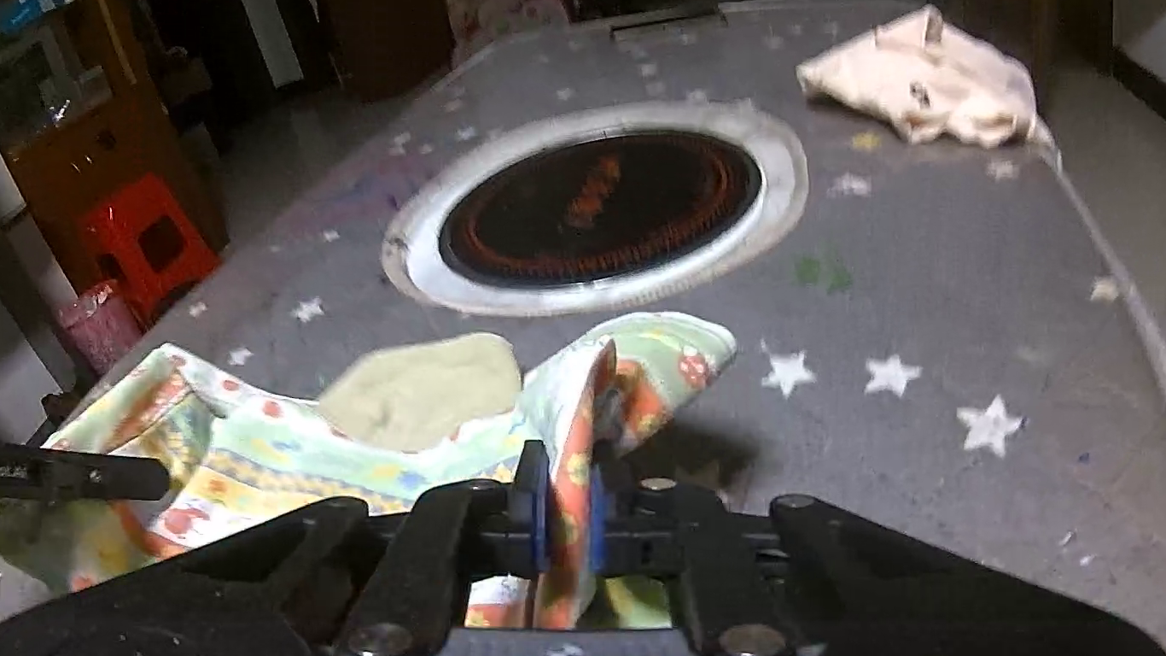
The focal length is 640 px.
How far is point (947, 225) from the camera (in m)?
0.321
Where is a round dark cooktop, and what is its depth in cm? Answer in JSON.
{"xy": [596, 209], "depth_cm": 44.1}
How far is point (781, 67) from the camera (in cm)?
59.0
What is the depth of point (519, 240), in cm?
42.9
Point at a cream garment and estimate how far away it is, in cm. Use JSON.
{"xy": [918, 74], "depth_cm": 42.2}
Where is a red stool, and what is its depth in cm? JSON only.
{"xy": [140, 237], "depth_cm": 171.5}
